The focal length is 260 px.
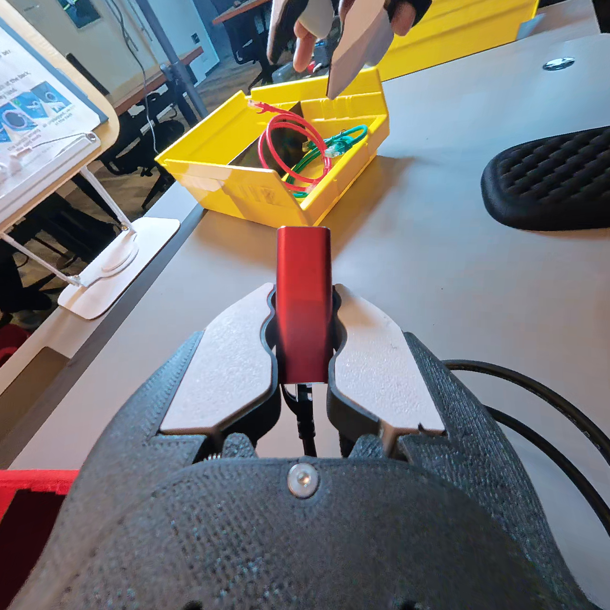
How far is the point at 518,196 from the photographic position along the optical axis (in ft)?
0.81

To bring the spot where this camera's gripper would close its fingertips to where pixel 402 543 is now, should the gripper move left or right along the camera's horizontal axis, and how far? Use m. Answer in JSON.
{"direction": "right", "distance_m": 0.016}

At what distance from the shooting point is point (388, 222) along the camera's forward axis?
311 mm

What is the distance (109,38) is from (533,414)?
5.91 metres

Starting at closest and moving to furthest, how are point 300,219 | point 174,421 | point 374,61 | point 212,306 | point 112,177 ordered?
point 174,421, point 374,61, point 300,219, point 212,306, point 112,177

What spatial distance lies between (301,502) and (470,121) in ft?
1.64

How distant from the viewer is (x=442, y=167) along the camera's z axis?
1.097ft

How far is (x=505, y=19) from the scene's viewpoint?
0.47 m

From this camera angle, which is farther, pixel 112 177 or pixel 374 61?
pixel 112 177

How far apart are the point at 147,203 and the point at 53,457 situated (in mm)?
2554

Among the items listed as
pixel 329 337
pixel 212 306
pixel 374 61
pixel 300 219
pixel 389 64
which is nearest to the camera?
pixel 329 337

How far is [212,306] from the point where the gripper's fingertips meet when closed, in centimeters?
22.2

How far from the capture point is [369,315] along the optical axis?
0.336 ft

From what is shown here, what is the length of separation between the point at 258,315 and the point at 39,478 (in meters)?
0.17

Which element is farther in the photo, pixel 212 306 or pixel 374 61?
pixel 212 306

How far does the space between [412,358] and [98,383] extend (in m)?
0.38

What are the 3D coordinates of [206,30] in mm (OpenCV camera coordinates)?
(-1839, -5108, 4771)

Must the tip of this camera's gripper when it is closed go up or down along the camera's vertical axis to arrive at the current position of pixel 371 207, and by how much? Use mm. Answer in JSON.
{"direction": "up", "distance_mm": 119}

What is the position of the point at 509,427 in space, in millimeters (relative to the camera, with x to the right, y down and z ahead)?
(136, 81, 170)

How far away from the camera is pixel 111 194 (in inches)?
116.11

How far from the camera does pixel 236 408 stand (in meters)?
0.07

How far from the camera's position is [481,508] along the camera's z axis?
0.05m

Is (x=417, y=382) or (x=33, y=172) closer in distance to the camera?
(x=417, y=382)

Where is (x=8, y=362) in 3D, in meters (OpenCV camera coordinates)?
(-0.477, 0.093, 0.412)

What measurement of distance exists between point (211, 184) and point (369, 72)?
9.89 inches

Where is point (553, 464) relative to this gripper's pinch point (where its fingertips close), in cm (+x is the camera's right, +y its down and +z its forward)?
(15.0, 10.5, 1.0)

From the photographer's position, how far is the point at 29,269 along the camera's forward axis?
2.47 meters
